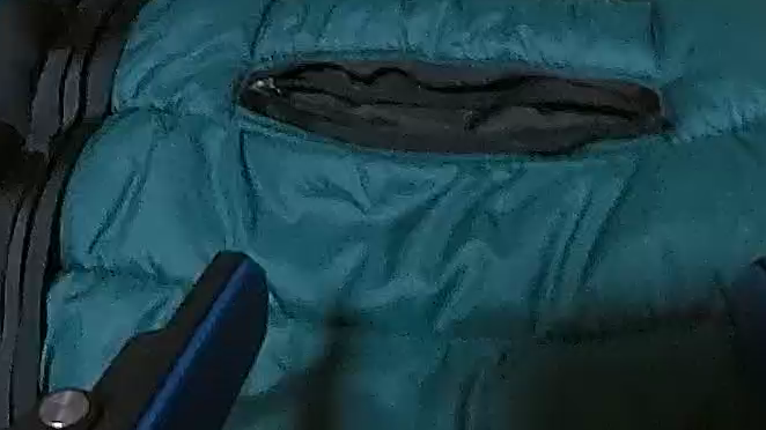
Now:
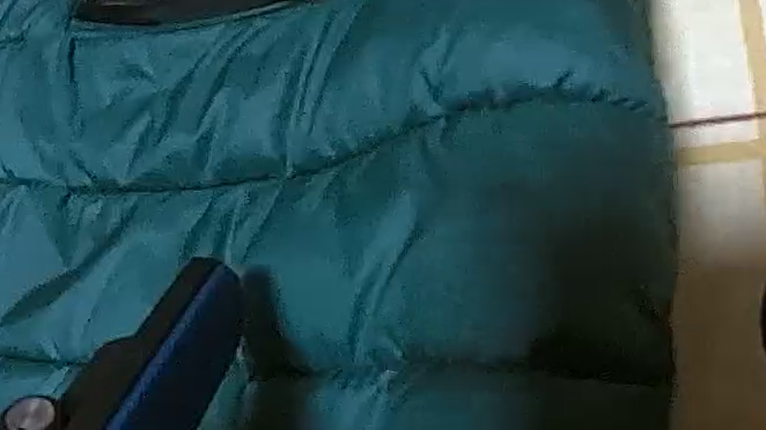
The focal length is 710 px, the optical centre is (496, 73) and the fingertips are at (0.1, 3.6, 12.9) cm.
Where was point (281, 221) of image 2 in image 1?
[538, 386]
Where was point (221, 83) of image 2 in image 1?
[464, 235]
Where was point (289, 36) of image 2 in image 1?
[543, 199]
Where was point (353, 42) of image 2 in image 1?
[623, 222]
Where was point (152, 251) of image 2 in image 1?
[371, 395]
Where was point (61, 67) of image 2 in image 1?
[231, 162]
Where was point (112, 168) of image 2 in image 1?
[313, 295]
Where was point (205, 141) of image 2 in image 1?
[446, 292]
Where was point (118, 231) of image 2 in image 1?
[318, 364]
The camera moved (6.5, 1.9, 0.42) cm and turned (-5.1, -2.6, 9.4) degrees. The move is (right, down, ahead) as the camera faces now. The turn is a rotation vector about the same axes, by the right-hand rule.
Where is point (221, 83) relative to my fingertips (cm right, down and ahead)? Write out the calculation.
Match in image 1: (464, 235)
Lens distortion: small
With the camera's turn undone = (464, 235) rotated by (5.1, 2.6, -9.4) degrees = (518, 170)
Parallax in x = 518 - 221 = 297 px
Pixels from centre = 518 - 496 = 22 px
Depth = (focal length × move right - pixels from centre × move ahead) / parallax = (710 × 6.5 - 22 × 0.42) / 297 = (4615 - 9.24) / 297 = 4605.76 / 297 = 15.5 cm
Right of the camera ≈ -6.3 cm
Down from the camera ≈ 0.2 cm
Offset = (right, down, depth) - fingertips = (-6.3, 0.2, 15.5) - (0.1, 3.6, 12.9) = (-6.4, -3.4, 2.6) cm
Between the fingers? no
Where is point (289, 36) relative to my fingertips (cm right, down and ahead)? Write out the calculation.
Match in image 1: (543, 199)
Lens distortion: small
With the camera's turn undone = (543, 199) rotated by (5.1, 2.6, -9.4) degrees = (589, 123)
Parallax in x = 589 - 289 = 300 px
Pixels from centre = 589 - 496 = 93 px
Depth = (focal length × move right - pixels from centre × move ahead) / parallax = (710 × 6.5 - 93 × 0.42) / 300 = (4615 - 39.06) / 300 = 4575.94 / 300 = 15.3 cm
Right of the camera = (x - centre x) × depth / focal length = (289 - 496) × 15.3 / 710 = -4.5 cm
Down from the camera = (y - centre y) × depth / focal length = (36 - 73) × 15.3 / 710 = -0.8 cm
Offset = (right, down, depth) - fingertips = (-4.5, -0.8, 15.3) - (0.1, 3.6, 12.9) = (-4.6, -4.4, 2.4) cm
Between the fingers? no
